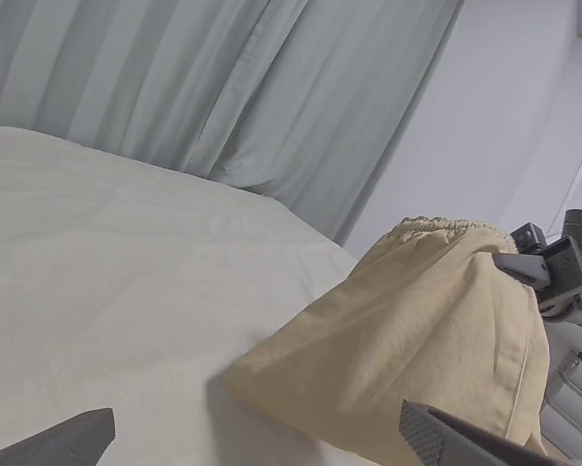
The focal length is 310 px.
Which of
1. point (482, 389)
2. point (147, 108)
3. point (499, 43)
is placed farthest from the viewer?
point (499, 43)

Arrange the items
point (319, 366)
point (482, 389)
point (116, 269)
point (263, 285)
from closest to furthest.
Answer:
point (482, 389) < point (319, 366) < point (116, 269) < point (263, 285)

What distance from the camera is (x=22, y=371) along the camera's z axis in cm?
17.8

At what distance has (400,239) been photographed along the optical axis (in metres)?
0.313

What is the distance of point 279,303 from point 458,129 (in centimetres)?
199.8

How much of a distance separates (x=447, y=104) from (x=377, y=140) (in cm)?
59.3

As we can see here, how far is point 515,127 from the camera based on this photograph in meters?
1.757

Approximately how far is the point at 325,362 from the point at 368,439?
2.63 inches

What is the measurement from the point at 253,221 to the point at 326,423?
844 millimetres

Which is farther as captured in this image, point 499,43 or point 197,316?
point 499,43

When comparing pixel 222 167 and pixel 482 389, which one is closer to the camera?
pixel 482 389

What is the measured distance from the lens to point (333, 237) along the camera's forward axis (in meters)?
2.226

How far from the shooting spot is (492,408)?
0.460ft

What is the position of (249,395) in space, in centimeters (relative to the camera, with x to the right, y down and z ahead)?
(-3.7, 15.4, 26.7)

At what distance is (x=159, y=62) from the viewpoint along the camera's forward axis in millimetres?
963

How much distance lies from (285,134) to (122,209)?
1.060 m

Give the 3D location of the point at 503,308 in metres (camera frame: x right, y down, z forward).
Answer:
(0.145, 0.048, 0.185)

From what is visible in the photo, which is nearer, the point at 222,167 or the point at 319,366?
the point at 319,366

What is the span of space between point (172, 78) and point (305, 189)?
980 mm

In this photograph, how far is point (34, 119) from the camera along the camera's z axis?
0.777 meters

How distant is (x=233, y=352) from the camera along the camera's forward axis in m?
0.355

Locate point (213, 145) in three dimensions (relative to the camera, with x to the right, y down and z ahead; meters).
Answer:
(-0.324, -0.379, 1.277)

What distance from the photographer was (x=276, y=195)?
1712 millimetres
